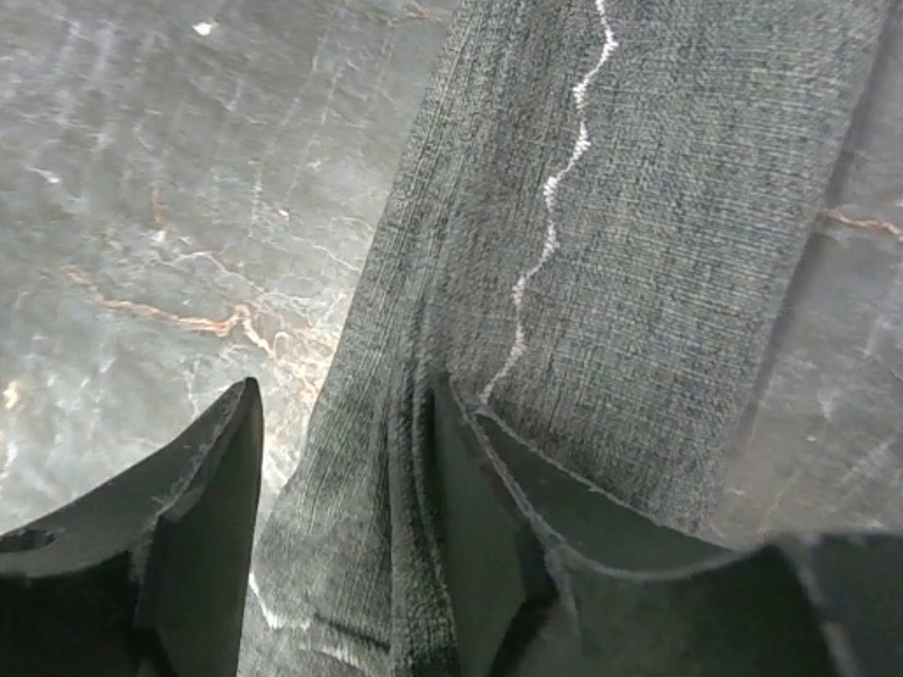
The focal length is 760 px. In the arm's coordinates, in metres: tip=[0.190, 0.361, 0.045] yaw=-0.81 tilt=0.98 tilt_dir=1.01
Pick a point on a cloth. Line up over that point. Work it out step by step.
Cloth: pixel (619, 158)
Going straight down, the gripper lands at: (376, 392)
Offset right in the picture ≈ 0.052 m
Offset up in the picture ≈ 0.049 m
Picture right, in the arm's axes = (cos(yaw), sin(yaw)) = (cos(-0.81), sin(-0.81)) = (0.689, -0.724)
Picture up, in the arm's axes = (-sin(yaw), cos(yaw)) = (0.724, 0.689)
Move = offset right * picture right + offset up * picture up = 0.052 * (0.689, -0.724) + 0.049 * (0.724, 0.689) = (0.071, -0.004) m
Goal = tip + move = (0.190, 0.361) + (0.071, -0.004) = (0.261, 0.357) m
Length of the move = sqrt(0.071^2 + (-0.004)^2) = 0.071 m
Already lined up (within 0.02 m)? 0.071 >= 0.02, so no
